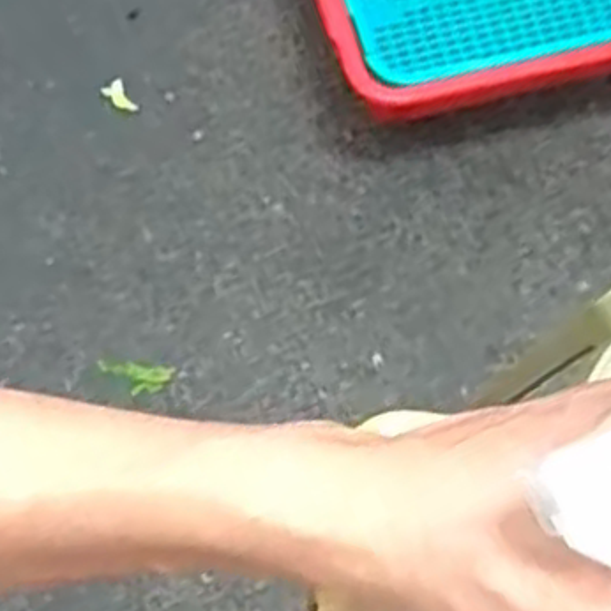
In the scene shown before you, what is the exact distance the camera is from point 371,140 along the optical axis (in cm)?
122.0

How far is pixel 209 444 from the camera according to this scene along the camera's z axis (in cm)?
30.0

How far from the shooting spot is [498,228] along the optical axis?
4.030 ft

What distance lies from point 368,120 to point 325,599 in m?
0.925

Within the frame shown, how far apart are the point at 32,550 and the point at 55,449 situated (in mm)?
27

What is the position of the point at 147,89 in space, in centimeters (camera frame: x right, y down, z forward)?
(-16.8, -22.6, 124.6)

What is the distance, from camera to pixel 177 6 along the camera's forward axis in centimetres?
127.9

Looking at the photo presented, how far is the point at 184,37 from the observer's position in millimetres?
1272

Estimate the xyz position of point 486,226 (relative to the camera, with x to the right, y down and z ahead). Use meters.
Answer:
(0.188, -0.079, 1.227)

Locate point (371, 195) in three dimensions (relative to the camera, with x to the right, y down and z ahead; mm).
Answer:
(67, -111, 1210)

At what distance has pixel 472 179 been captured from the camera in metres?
1.228

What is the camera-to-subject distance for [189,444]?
0.981 ft

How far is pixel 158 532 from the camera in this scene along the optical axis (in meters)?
0.291

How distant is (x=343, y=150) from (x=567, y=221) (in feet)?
0.814

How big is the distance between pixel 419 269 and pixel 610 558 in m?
0.944

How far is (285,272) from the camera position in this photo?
1183 millimetres
